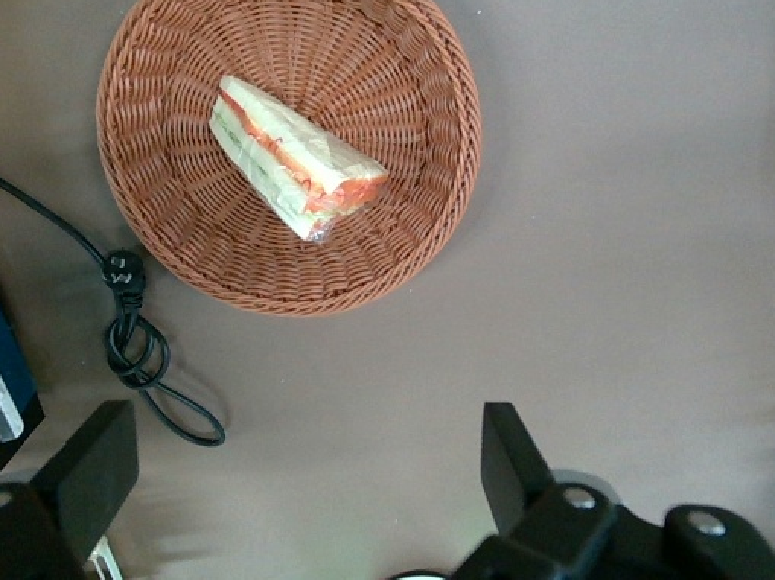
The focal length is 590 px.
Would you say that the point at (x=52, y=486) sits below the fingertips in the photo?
Yes.

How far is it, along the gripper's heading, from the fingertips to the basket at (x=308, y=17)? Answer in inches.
The forward distance from the fingertips along the gripper's axis to the basket at (x=308, y=17) is 12.7 inches.

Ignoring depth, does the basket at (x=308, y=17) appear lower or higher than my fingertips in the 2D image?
The basket at (x=308, y=17) is higher in the 2D image.

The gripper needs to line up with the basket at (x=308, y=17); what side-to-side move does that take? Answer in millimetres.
The side-to-side move that centers the gripper on the basket at (x=308, y=17) is 24 millimetres to the left.

